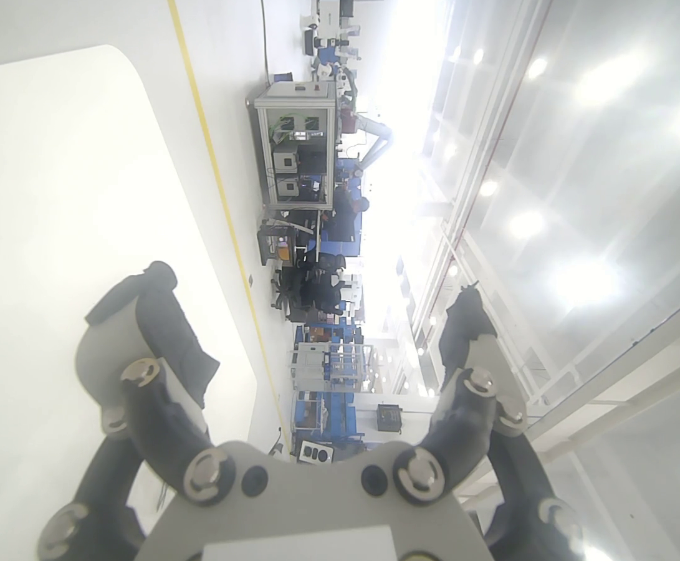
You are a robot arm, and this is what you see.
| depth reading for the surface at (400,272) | 7.56 m |
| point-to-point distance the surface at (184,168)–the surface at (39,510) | 1.88 m |
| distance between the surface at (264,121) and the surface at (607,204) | 4.39 m |
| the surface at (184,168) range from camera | 1.71 m |
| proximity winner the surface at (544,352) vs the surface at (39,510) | the surface at (39,510) |
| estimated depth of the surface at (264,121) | 2.99 m |
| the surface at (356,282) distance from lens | 5.25 m |
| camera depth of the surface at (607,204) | 3.82 m |
